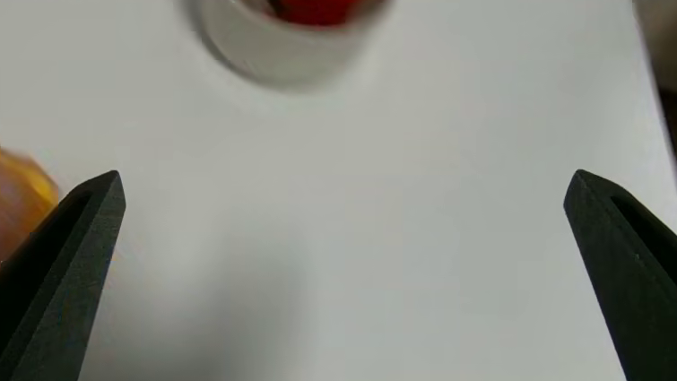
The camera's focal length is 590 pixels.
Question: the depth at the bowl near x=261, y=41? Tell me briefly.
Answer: The distance from the camera to the bowl near x=261, y=41 is 33 cm.

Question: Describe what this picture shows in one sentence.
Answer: A blurry view from a gripper with two dark fingers over a white surface, with a pale round container holding something red at the top and an orange-yellow object at the left edge.

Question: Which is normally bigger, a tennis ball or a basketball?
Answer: A basketball is bigger than a tennis ball.

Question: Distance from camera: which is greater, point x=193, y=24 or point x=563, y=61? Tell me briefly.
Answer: Of point x=193, y=24 and point x=563, y=61, the camera is farther from point x=563, y=61.

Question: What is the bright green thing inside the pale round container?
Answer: The thing inside the container is red, not bright green.

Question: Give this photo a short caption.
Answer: Gripper over a white tabletop

